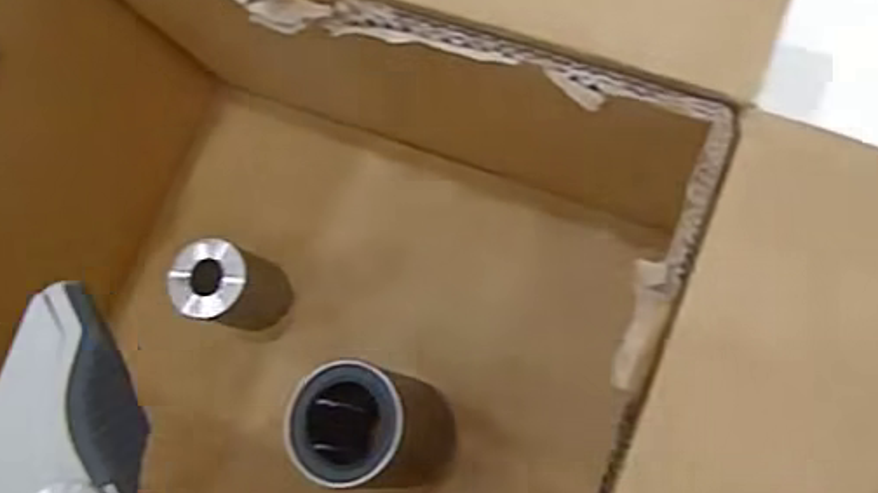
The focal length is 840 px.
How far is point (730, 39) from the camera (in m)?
0.255
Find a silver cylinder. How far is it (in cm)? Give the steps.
Position in the image: (222, 286)
Opposite edges: (168, 271), (292, 298)
Size in the image = sqrt((292 - 168)^2 + (298 - 271)^2) = 127 px
True size: about 5.9 cm
Distance from the camera = focal length * true size / size in the image = 840 * 5.9 / 127 = 39.0 cm
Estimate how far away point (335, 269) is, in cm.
42.7
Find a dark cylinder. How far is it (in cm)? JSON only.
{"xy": [361, 429], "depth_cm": 35.8}
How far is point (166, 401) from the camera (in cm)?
42.4
